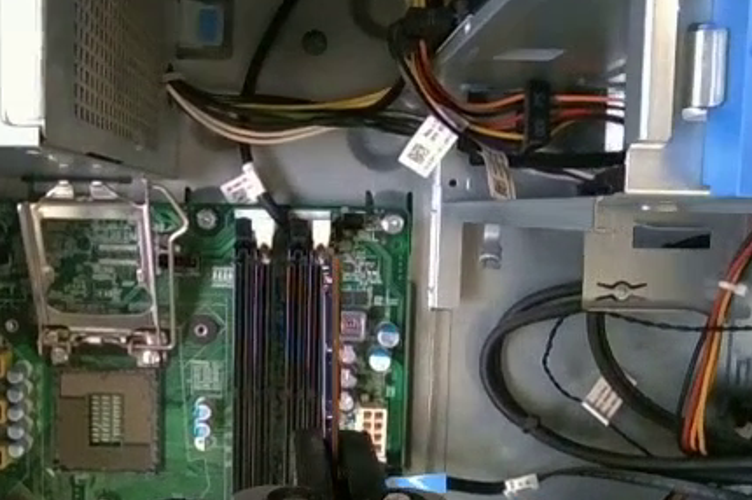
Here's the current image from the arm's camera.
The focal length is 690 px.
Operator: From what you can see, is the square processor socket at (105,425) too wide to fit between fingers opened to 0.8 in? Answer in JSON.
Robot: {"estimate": true}
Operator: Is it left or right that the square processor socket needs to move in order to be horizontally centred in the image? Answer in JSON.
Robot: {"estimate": "right"}
